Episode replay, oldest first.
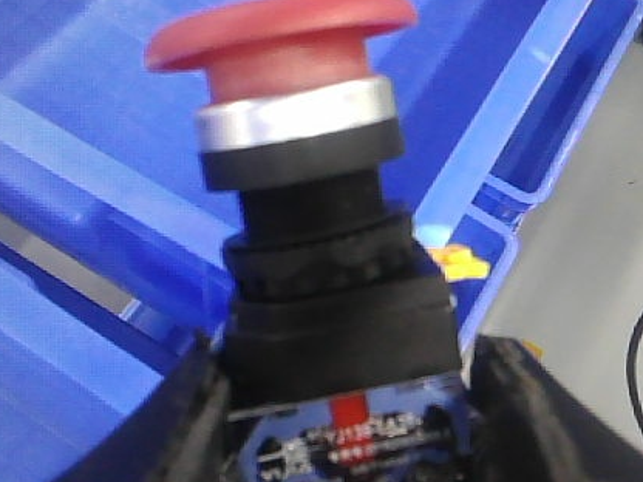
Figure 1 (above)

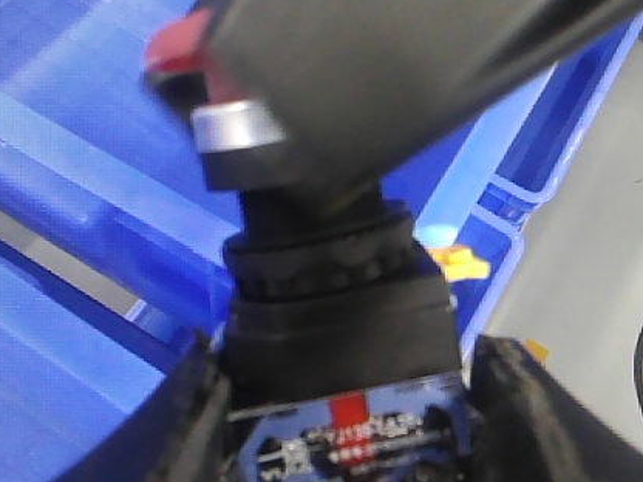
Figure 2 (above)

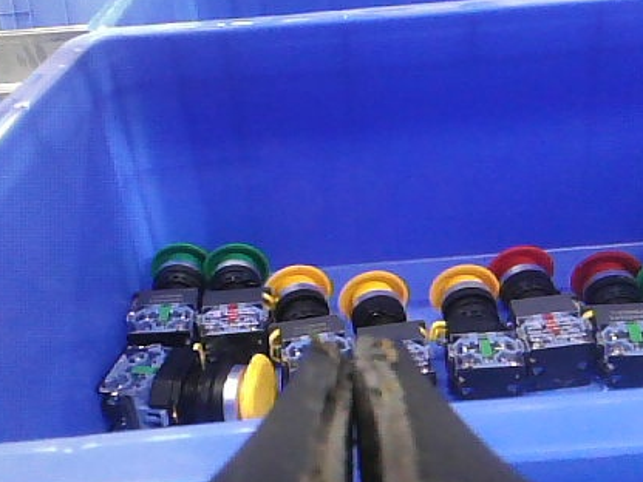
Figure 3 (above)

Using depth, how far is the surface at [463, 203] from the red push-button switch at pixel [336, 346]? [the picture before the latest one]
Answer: 171 millimeters
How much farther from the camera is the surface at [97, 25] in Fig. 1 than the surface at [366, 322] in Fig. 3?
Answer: 86 millimeters
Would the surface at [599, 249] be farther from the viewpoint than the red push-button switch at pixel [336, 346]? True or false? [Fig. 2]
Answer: True
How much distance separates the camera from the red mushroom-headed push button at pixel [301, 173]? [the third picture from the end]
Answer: 105 millimeters
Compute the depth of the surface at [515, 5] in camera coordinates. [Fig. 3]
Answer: 400 millimeters
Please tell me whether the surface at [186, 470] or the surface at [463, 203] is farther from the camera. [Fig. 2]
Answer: The surface at [463, 203]
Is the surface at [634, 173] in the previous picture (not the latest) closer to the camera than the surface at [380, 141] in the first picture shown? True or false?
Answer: False
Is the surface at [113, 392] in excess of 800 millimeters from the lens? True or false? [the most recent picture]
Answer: False
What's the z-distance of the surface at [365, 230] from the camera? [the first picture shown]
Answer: 110 millimeters
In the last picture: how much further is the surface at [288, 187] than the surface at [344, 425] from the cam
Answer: 351 millimeters
